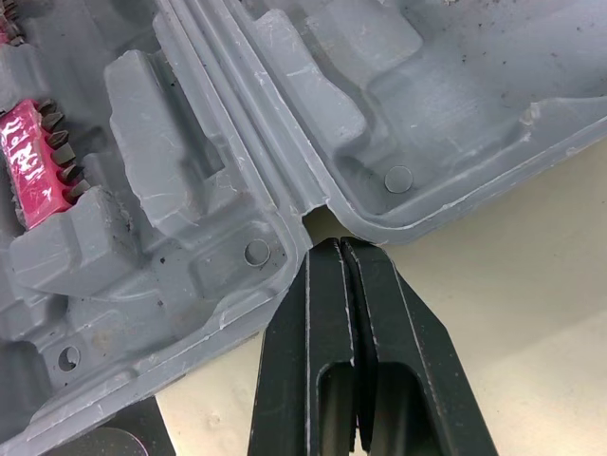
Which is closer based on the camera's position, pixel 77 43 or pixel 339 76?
pixel 339 76

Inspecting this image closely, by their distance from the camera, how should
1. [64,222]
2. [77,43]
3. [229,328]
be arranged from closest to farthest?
[229,328] → [64,222] → [77,43]

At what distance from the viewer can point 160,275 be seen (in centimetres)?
11.5

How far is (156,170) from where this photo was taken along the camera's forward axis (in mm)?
108

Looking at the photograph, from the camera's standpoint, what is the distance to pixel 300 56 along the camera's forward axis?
10.2 cm

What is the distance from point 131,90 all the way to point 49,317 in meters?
0.077

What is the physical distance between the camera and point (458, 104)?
10.4 centimetres

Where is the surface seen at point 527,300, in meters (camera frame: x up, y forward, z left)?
(-0.019, 0.101, -0.062)

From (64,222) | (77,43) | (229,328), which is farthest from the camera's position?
(77,43)

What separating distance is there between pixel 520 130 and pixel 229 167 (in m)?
0.076

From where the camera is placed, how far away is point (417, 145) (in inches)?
4.12

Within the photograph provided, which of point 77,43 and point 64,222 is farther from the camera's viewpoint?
point 77,43

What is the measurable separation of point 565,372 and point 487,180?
2.34 inches

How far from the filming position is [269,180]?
9.3cm

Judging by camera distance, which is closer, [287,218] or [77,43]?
[287,218]

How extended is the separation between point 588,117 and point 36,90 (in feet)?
0.562

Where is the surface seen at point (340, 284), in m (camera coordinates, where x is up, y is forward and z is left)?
(-0.011, 0.073, -0.007)

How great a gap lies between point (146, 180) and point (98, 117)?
0.047 metres

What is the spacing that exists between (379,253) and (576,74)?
2.84 inches

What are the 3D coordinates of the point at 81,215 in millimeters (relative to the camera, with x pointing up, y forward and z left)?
(4, 110, 66)

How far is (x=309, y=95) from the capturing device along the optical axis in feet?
0.325

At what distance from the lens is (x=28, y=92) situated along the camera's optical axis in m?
0.134

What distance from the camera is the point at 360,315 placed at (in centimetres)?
6.6
